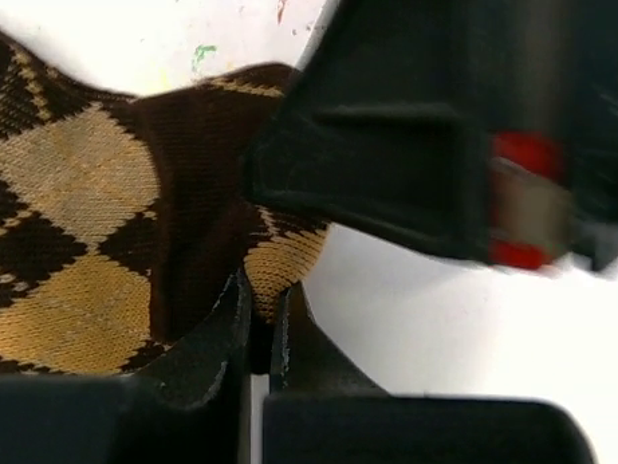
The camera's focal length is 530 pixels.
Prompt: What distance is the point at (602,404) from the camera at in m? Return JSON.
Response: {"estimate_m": 0.215}

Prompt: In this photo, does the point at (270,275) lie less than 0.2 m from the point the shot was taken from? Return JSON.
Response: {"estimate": true}

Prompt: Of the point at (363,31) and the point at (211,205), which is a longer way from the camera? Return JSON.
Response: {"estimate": "point at (211,205)"}

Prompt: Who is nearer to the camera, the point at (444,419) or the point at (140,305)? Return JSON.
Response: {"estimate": "point at (444,419)"}

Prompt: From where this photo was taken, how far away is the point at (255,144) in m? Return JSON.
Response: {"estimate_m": 0.141}

